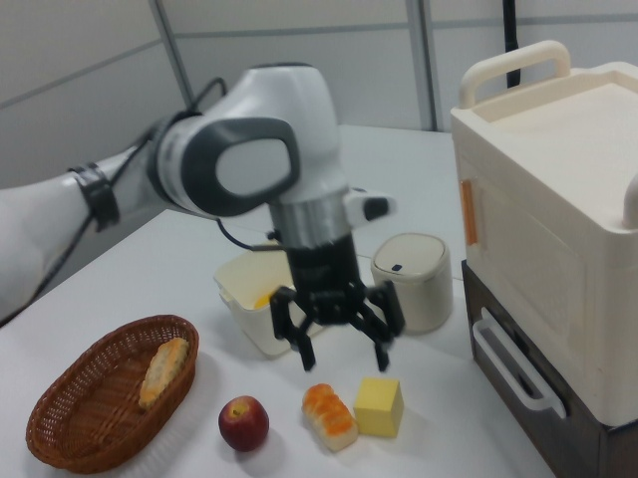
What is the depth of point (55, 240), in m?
0.542
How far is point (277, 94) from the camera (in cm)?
55.0
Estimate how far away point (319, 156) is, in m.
0.578
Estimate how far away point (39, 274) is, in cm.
48.7
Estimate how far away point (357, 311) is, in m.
0.649
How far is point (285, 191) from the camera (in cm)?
58.0
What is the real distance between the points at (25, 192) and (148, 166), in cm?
11.3
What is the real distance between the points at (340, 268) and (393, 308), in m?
0.072
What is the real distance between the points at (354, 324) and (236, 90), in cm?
27.2
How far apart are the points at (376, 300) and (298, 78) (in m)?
0.243
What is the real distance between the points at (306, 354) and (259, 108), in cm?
29.7
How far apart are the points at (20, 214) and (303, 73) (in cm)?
27.2
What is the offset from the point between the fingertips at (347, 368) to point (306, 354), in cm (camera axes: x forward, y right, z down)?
0.3, -4.7, -1.7
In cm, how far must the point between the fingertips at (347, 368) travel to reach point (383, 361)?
5.3
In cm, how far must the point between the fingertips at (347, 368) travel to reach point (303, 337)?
6.4
